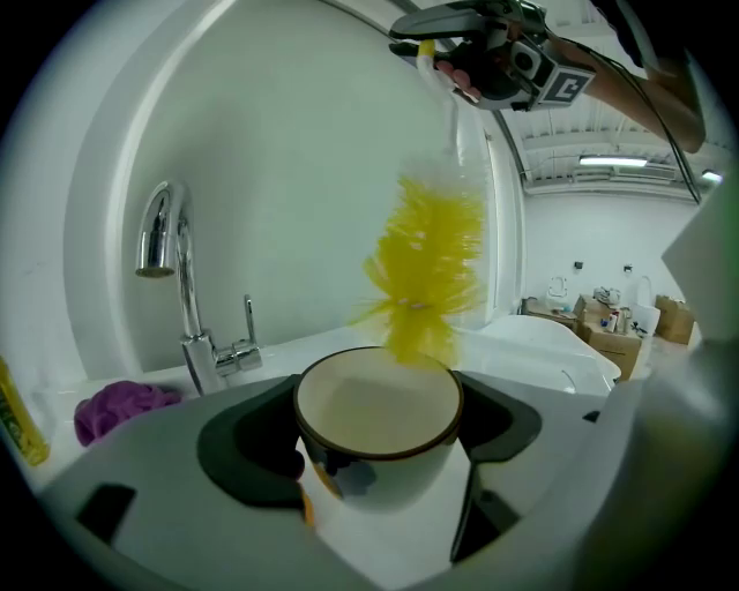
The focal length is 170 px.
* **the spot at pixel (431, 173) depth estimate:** 76.0 centimetres
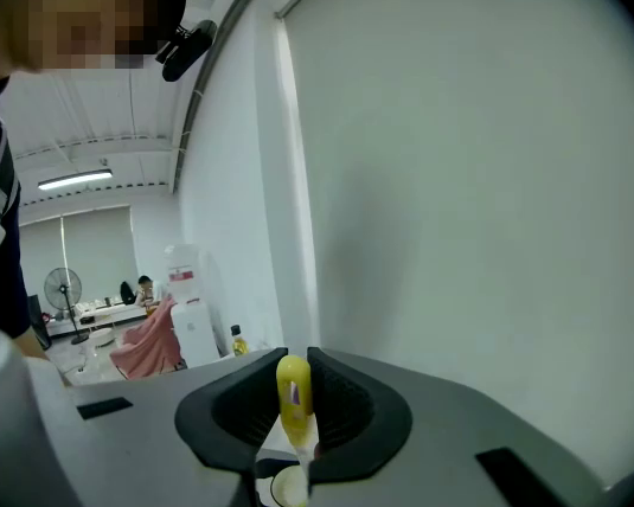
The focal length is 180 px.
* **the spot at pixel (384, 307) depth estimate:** 46.5 centimetres
